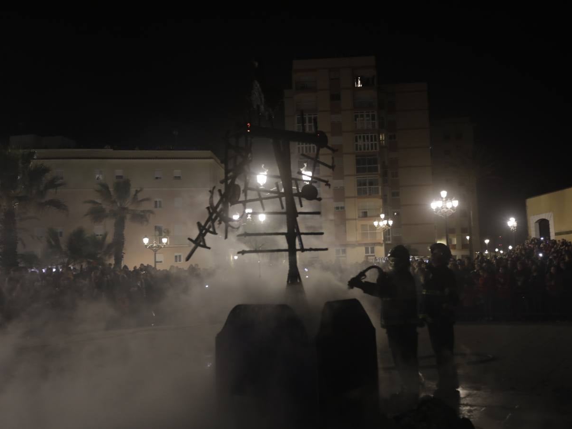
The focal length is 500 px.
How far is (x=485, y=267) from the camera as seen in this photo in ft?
46.7

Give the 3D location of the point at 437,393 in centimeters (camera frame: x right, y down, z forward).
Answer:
(185, 217, 600)

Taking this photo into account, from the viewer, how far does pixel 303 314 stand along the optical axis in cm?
446

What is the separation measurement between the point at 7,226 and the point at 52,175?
22.9 m

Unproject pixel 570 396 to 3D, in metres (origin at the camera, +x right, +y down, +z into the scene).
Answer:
(3.26, 2.09, 5.63)

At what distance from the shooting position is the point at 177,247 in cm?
4657

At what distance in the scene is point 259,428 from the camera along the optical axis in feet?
13.9

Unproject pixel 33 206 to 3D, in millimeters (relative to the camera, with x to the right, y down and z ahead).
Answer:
(-14080, -441, 28083)

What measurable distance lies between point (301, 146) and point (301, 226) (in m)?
15.9

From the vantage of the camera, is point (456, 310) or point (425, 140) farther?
point (425, 140)

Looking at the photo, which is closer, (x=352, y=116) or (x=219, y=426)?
(x=219, y=426)

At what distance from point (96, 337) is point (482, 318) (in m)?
9.56

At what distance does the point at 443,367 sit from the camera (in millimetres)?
6297

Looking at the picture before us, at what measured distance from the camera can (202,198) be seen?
49.9 meters

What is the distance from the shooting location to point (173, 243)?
154 ft

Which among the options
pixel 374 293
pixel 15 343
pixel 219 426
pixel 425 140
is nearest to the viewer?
pixel 219 426

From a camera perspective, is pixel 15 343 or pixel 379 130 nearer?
pixel 15 343

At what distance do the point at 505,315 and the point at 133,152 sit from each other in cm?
4206

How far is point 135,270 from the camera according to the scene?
721 inches

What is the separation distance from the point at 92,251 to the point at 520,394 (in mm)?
34729

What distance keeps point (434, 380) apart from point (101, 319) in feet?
33.8

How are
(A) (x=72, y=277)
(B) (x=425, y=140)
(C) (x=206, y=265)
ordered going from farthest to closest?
(B) (x=425, y=140)
(C) (x=206, y=265)
(A) (x=72, y=277)

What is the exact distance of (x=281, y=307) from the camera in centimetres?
421
